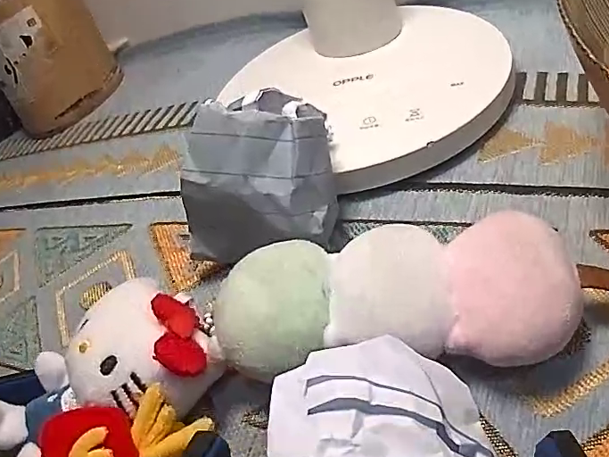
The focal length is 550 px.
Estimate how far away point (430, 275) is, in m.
0.156
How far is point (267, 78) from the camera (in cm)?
27.9
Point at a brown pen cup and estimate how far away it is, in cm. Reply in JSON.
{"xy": [43, 59], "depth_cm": 31.9}
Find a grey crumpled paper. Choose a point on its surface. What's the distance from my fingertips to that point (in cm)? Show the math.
Where the fingertips would meet: at (383, 448), depth ≈ 12.9 cm
Grey crumpled paper: at (261, 184), depth ≈ 18.1 cm
Forward = object depth - fingertip depth = 18.1 - 12.9 = 5.2 cm
Right of the fingertips ≈ -4.1 cm
Down from the fingertips ≈ -7.5 cm
Total distance = sqrt(forward^2 + right^2 + down^2) = sqrt(5.2^2 + (-4.1)^2 + (-7.5)^2) = 10.0 cm
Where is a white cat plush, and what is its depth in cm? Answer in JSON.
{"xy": [123, 371], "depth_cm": 15.6}
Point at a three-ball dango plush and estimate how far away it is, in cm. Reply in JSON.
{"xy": [399, 291], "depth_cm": 15.6}
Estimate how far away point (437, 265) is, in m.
0.158
